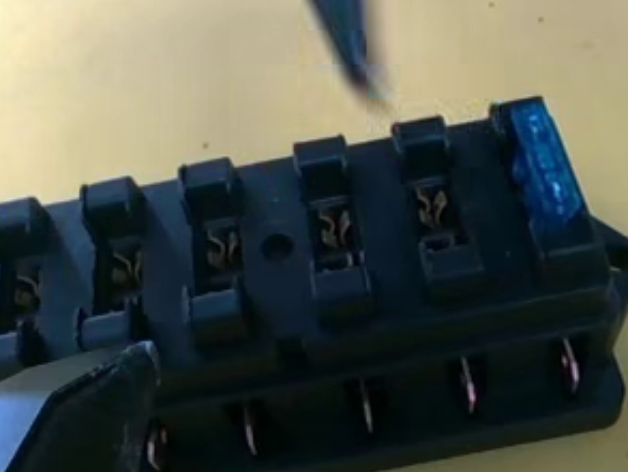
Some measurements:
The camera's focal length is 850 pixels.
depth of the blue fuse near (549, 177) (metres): 0.114
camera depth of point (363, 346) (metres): 0.112
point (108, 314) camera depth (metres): 0.114
